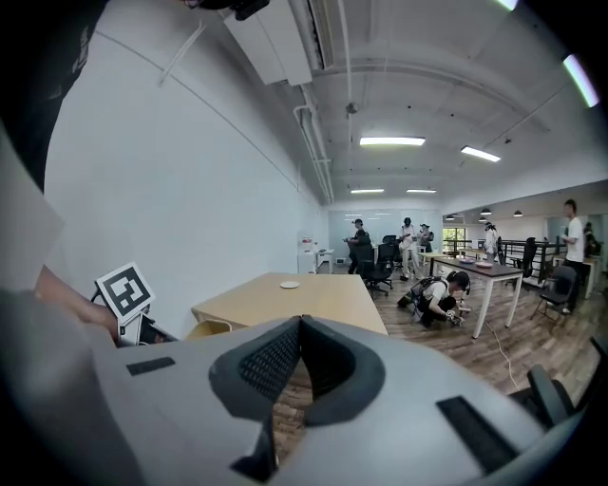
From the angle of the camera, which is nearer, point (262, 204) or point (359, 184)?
point (262, 204)

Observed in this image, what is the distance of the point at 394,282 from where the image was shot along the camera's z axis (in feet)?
9.957

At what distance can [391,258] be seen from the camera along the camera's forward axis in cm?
260.8

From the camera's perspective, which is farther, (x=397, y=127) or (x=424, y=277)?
(x=424, y=277)

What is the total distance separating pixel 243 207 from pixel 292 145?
74.78 inches

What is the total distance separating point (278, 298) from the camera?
861mm

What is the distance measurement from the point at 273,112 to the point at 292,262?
7.515 feet

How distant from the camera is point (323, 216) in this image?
556.7cm

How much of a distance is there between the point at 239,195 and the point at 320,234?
13.299 feet

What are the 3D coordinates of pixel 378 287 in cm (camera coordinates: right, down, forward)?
(154.7, 89.4, 268.9)

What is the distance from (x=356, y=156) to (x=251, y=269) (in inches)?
167.30

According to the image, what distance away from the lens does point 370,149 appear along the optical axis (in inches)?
128.96

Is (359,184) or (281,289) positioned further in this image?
(359,184)

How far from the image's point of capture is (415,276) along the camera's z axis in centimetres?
307.8

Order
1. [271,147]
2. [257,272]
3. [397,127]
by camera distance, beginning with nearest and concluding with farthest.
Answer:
[257,272]
[271,147]
[397,127]

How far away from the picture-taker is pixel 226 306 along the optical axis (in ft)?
2.369

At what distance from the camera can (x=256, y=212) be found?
1374 millimetres

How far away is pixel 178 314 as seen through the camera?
22.95 inches

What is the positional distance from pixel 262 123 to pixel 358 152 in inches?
125.47

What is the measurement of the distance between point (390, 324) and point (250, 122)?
279.5cm

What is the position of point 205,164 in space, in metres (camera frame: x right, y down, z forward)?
(-0.635, -0.516, 0.756)

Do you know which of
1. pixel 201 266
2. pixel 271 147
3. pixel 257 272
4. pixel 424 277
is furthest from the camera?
pixel 424 277

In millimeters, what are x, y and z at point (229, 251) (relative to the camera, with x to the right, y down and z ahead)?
(-564, 55, 1021)
